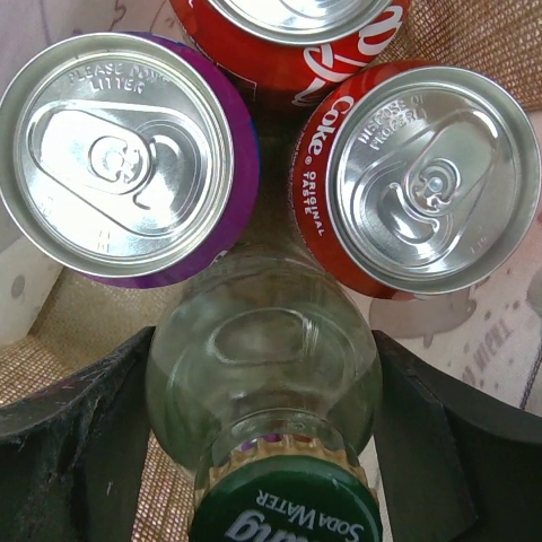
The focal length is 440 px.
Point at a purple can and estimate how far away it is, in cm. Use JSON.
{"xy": [125, 158], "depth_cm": 9.9}
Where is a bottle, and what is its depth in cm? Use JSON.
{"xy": [263, 366], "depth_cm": 9.6}
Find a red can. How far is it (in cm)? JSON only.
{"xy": [286, 51], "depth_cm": 10.0}
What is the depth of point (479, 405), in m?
0.082
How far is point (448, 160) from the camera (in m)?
0.104
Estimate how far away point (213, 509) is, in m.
0.070
